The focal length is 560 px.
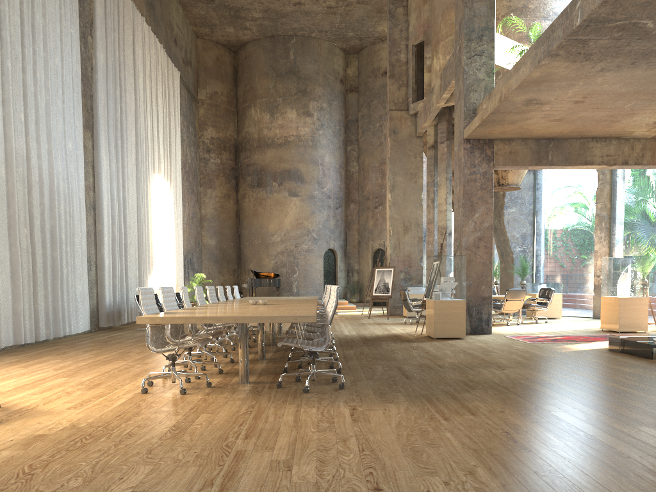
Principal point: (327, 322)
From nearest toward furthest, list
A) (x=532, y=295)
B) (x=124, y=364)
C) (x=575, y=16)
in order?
(x=575, y=16)
(x=124, y=364)
(x=532, y=295)

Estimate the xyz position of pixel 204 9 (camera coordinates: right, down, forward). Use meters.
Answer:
(-4.75, -11.96, 21.58)

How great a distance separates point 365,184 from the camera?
25609mm

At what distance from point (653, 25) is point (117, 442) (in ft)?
22.6

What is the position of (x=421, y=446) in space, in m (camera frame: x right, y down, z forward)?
(0.60, 0.79, 3.60)

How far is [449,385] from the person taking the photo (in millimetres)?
5728

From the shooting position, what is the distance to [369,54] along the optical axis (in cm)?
2494

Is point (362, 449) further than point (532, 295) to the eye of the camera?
No

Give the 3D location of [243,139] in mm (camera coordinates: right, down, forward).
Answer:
(-3760, -8159, 25130)

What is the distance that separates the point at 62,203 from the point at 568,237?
2997 centimetres

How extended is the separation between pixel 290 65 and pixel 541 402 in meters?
22.6

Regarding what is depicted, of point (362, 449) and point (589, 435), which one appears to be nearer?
point (362, 449)

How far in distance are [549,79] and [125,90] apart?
36.2ft

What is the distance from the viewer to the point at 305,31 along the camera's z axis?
77.2 feet

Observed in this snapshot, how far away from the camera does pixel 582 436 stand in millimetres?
3791

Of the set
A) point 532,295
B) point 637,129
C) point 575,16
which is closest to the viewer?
point 575,16

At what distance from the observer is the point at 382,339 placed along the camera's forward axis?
1053 centimetres

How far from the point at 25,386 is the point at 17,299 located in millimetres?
3986

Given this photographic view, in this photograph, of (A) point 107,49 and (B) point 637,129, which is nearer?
(B) point 637,129

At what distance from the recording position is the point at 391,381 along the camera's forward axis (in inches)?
235

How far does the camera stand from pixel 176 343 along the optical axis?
6.22 m

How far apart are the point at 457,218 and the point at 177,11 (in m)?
15.4

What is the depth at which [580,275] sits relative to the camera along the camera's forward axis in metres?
32.6
